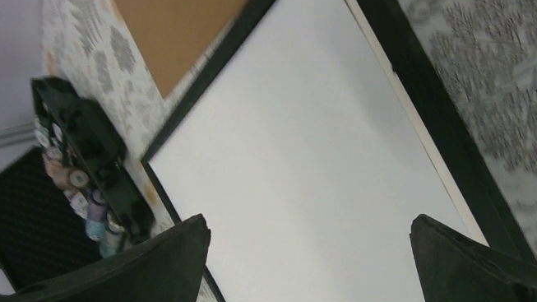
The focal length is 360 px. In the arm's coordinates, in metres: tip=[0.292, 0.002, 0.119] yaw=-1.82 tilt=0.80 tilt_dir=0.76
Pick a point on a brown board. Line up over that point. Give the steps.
Brown board: pixel (178, 8)
Spot straight below the gripper: (431, 141)
Error right in the image ~ -0.271 m
Error up in the image ~ 0.071 m
Image right, in the arm's axes = (cos(yaw), sin(yaw)) = (cos(-1.82), sin(-1.82)) = (-0.247, -0.969)
Image up, in the arm's axes = (-sin(yaw), cos(yaw)) = (0.969, -0.247)
Move = error right * image right + error up * image up = -0.271 * (-0.247, -0.969) + 0.071 * (0.969, -0.247) = (0.136, 0.245) m
Goal = tip + move = (0.292, 0.002) + (0.136, 0.245) = (0.428, 0.247) m
Distance to move = sqrt(0.136**2 + 0.245**2) = 0.280 m
Lined up to begin with (within 0.02 m)? 0.280 >= 0.02, so no
